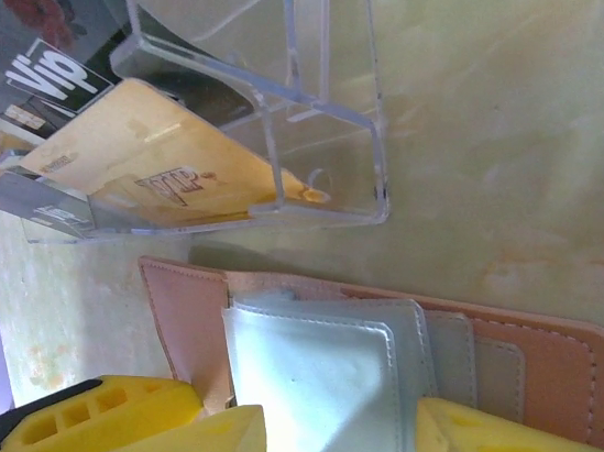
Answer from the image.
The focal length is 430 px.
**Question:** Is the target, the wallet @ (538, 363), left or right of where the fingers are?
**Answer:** Right.

